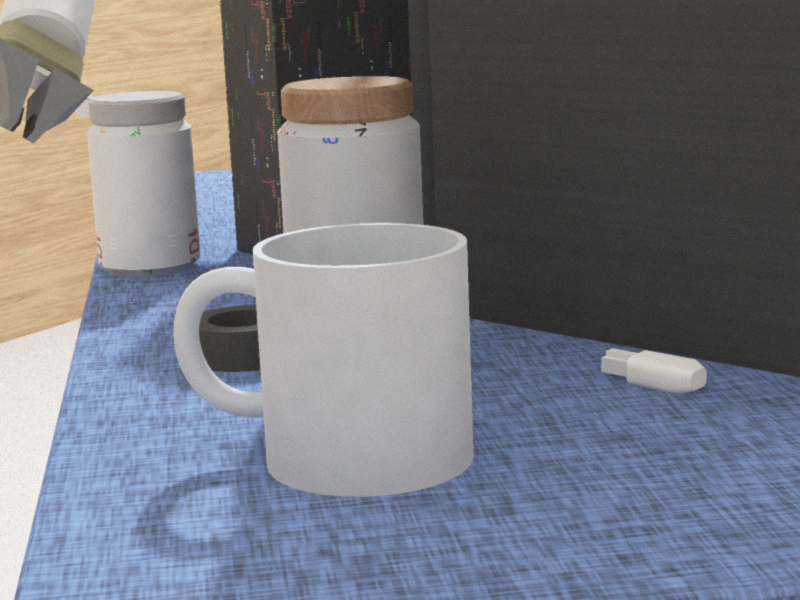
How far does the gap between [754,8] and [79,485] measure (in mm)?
337

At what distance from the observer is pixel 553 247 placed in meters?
0.726

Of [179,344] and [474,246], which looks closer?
[179,344]

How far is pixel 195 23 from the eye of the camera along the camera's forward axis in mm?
4962

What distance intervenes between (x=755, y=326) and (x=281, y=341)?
236mm

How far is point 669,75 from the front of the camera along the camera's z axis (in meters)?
0.663

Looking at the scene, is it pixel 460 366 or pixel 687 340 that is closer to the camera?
pixel 460 366

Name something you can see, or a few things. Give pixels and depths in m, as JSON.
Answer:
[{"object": "mug", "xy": [350, 356], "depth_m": 0.522}]

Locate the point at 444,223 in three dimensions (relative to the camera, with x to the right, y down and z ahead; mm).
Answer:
(23, -39, 769)

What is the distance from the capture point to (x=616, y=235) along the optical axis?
0.700 metres

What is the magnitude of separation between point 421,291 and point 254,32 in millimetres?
417

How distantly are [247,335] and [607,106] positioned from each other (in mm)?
196

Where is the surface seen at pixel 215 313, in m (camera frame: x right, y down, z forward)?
(-0.089, 0.007, 0.725)

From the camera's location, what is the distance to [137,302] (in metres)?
0.835

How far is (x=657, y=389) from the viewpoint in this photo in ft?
2.097

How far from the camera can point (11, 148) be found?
437.5 cm

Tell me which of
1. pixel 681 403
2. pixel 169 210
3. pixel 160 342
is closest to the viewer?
pixel 681 403

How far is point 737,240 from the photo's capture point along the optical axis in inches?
25.88
